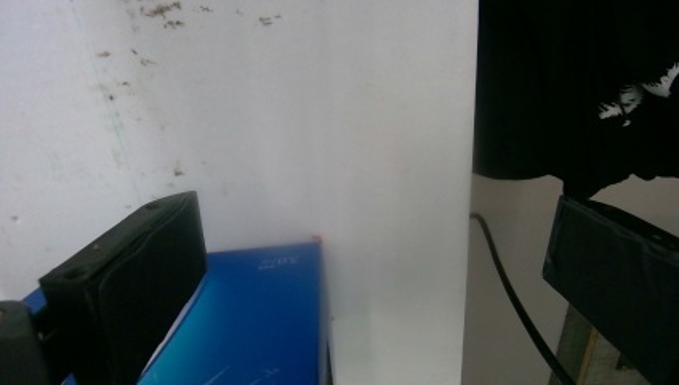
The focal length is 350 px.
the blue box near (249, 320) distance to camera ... 24.0 centimeters
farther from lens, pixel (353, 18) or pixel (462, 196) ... pixel (462, 196)
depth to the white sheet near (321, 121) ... 29.0 centimeters
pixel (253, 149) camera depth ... 29.5 centimeters
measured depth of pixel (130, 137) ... 28.6 centimeters
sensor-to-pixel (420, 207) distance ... 32.4 centimeters
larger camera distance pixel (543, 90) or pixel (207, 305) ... pixel (543, 90)
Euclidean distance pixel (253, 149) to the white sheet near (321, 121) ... 6.2 centimeters
